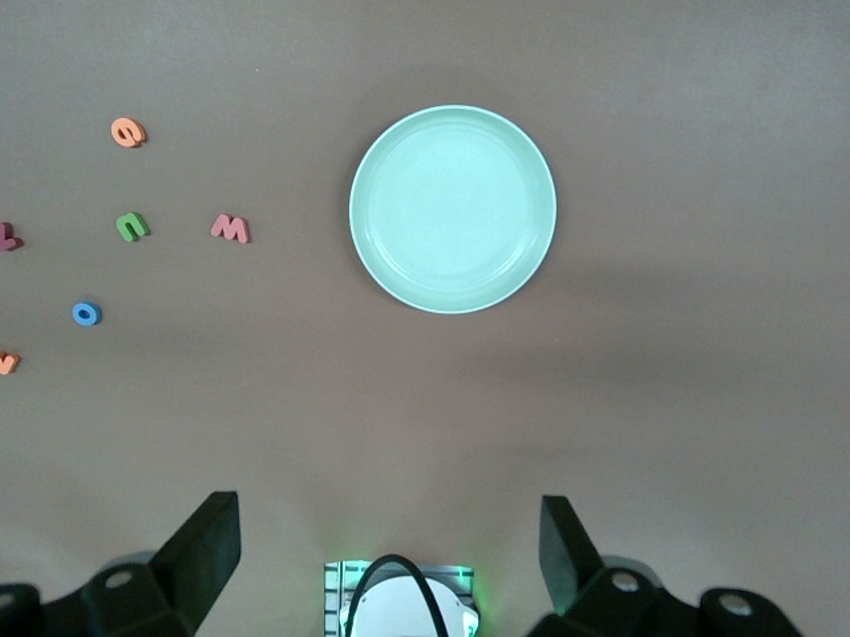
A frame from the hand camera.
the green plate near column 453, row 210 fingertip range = 38.5cm
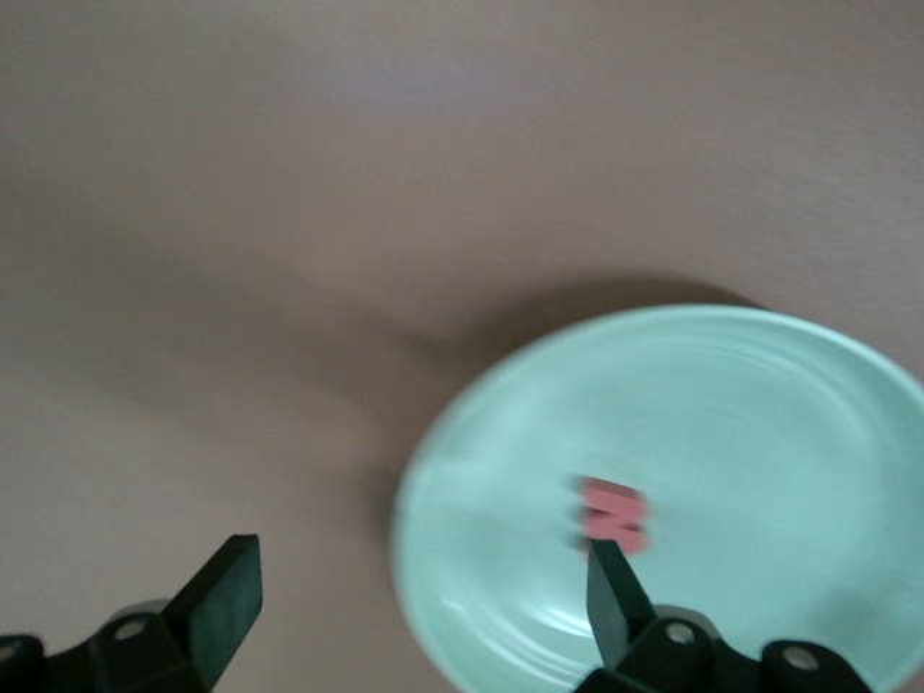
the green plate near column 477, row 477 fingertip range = 5.1cm
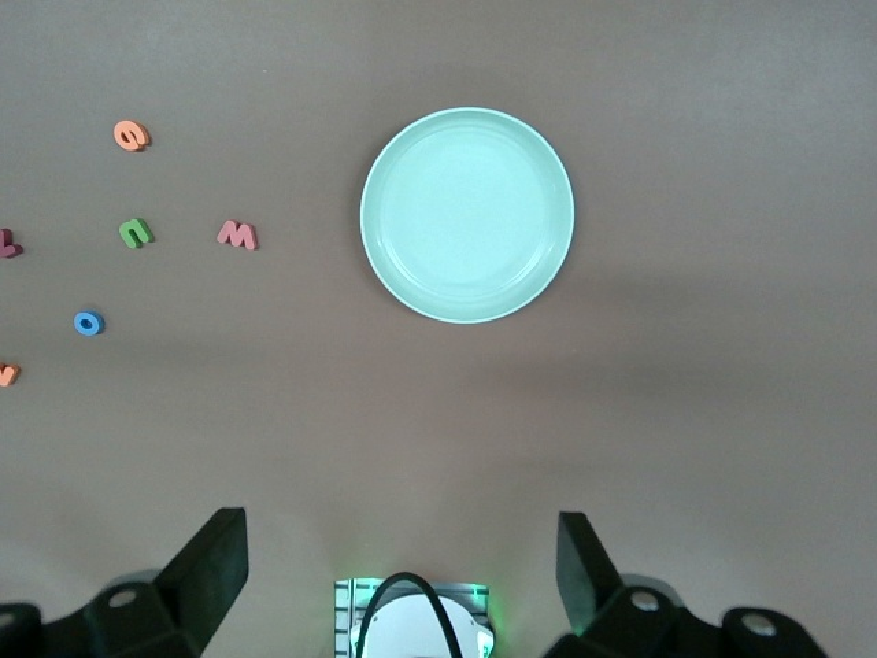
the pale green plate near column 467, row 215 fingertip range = 38.4cm
